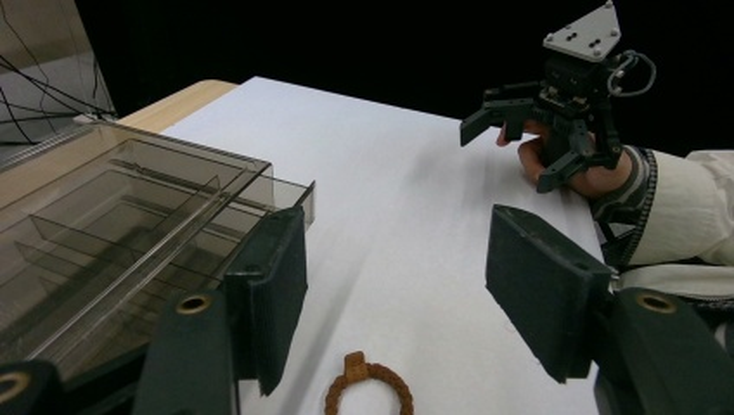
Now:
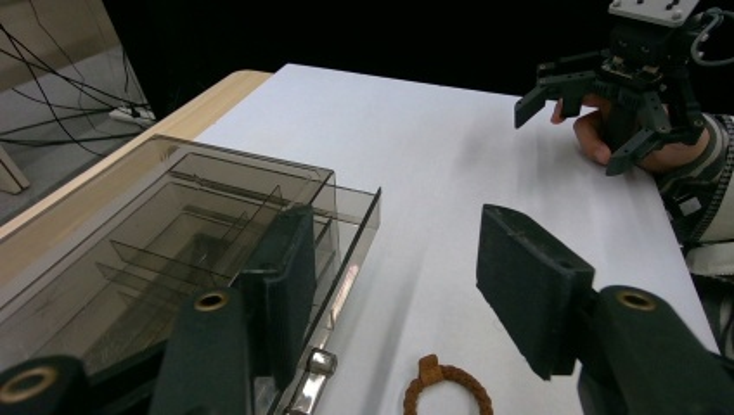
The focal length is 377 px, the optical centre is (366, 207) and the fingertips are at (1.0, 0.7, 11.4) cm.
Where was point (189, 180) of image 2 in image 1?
[129, 168]
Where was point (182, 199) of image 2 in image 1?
[120, 188]
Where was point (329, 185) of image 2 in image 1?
[265, 177]
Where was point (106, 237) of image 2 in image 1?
[29, 217]
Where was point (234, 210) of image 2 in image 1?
[168, 199]
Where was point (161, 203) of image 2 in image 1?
[98, 190]
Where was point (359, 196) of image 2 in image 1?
[294, 189]
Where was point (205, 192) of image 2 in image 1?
[142, 180]
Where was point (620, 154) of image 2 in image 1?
[548, 173]
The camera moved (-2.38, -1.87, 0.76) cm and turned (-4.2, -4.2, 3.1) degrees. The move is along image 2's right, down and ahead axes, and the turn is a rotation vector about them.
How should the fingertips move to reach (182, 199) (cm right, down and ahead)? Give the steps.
In image 1: (120, 188)
Lens distortion: small
Corrected for the turn = (120, 188) rotated by (4.2, 4.2, -3.1) degrees = (155, 174)
Parallax in x = 155 - 182 = -27 px
Pixels from centre = 155 - 366 = -211 px
Depth = (focal length * move right - pixels from centre * move ahead) / parallax = (377 * (-2.38) - (-211) * 0.76) / (-27) = (-897.26 - (-160.36)) / (-27) = -736.9 / (-27) = 27.3 cm
Right of the camera = (x - centre x) * depth / focal length = (182 - 366) * 27.3 / 377 = -13.3 cm
Down from the camera = (y - centre y) * depth / focal length = (199 - 207) * 27.3 / 377 = -0.6 cm
From the fingertips = (right, down, depth) - fingertips = (-13.3, -0.6, 27.3) - (1.0, 0.7, 11.4) = (-14.3, -1.3, 15.9) cm
Between the fingers? no
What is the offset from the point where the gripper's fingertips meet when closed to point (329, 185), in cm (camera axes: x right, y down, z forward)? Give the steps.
In image 1: (265, 177)
Lens distortion: small
Corrected for the turn = (265, 177) rotated by (4.2, 4.2, -3.1) degrees = (291, 154)
Parallax in x = 291 - 329 = -38 px
Pixels from centre = 291 - 366 = -75 px
Depth = (focal length * move right - pixels from centre * move ahead) / parallax = (377 * (-2.38) - (-75) * 0.76) / (-38) = (-897.26 - (-57)) / (-38) = -840.26 / (-38) = 22.1 cm
Right of the camera = (x - centre x) * depth / focal length = (329 - 366) * 22.1 / 377 = -2.2 cm
Down from the camera = (y - centre y) * depth / focal length = (185 - 207) * 22.1 / 377 = -1.3 cm
From the fingertips = (right, down, depth) - fingertips = (-2.2, -1.3, 22.1) - (1.0, 0.7, 11.4) = (-3.2, -2.0, 10.7) cm
Between the fingers? no
